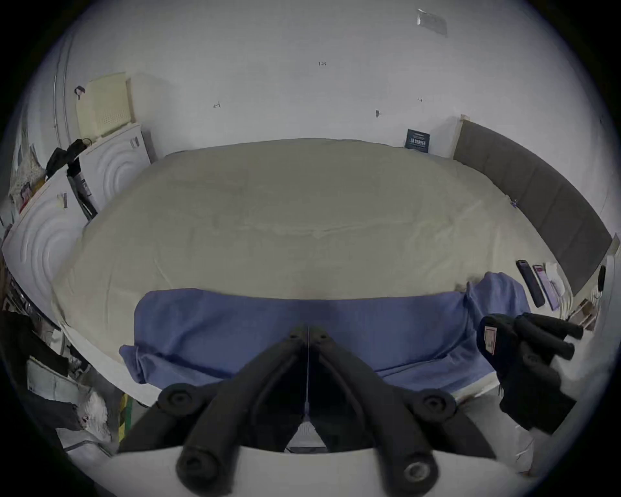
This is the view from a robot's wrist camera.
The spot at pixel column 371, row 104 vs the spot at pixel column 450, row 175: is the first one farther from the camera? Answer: yes
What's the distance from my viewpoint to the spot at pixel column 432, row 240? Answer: approximately 33.2 cm
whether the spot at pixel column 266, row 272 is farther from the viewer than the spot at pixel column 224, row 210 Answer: no
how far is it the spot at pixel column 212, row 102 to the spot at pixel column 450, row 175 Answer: approximately 135.8 cm
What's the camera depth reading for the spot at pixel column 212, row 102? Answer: approximately 78.2 cm
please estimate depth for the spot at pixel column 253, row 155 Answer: approximately 68.1 cm
